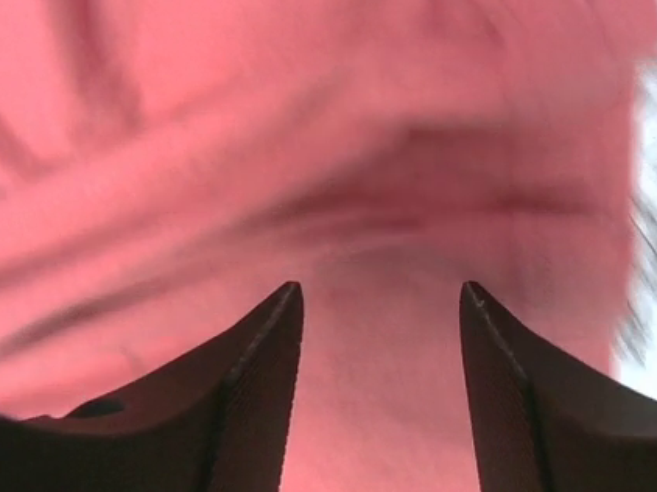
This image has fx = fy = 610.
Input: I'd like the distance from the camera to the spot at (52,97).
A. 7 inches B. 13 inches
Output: A
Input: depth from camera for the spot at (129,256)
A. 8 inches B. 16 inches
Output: A
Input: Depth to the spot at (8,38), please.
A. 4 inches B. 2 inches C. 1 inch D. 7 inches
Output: D
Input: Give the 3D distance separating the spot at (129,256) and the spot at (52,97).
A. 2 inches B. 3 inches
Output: A
